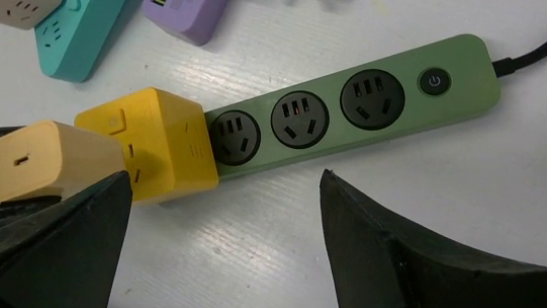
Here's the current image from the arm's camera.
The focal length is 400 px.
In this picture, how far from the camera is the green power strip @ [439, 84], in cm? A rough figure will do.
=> 22 centimeters.
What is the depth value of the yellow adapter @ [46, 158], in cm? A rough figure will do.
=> 16 centimeters.
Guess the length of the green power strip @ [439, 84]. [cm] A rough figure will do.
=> 17 centimeters.
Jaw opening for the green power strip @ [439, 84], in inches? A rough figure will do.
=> 2 inches.
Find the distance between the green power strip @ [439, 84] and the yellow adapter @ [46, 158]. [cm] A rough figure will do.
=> 20 centimeters.
